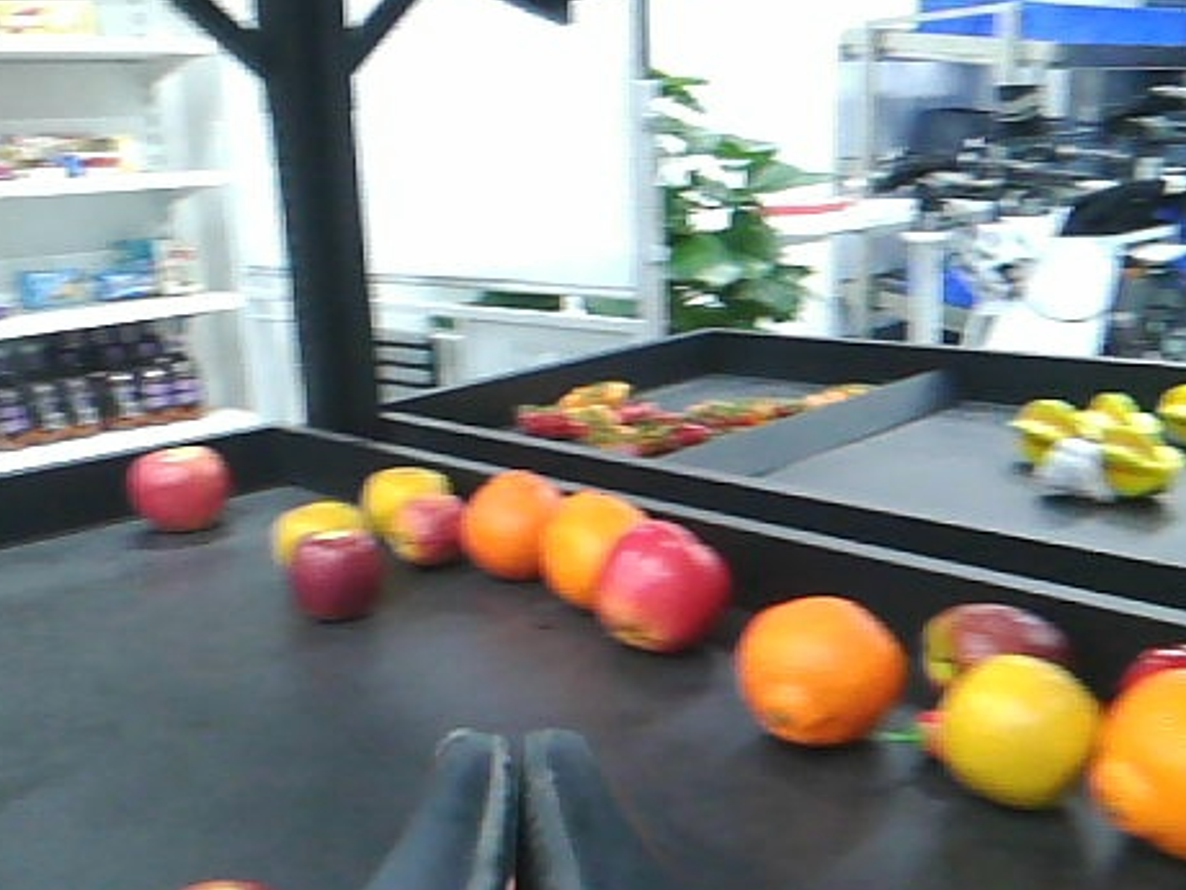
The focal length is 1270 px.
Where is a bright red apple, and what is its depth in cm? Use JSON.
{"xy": [176, 483], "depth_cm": 129.0}
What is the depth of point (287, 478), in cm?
149.7
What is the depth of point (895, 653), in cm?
77.9
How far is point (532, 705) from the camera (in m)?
0.872
